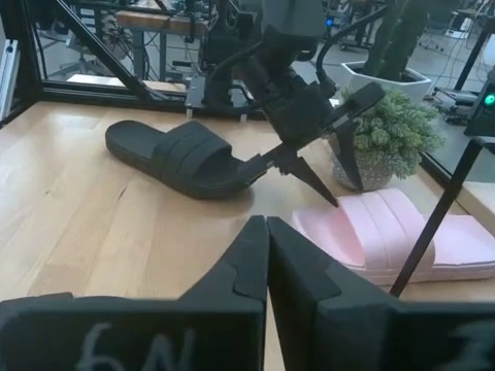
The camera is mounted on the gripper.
**How much distance separates the camera from the pink slide at (364, 232)?**
0.333 m

**Can I get the width of the black slide at (184, 156)?**
0.097 m

**Range to the black slide at (184, 156)?**
0.426 m

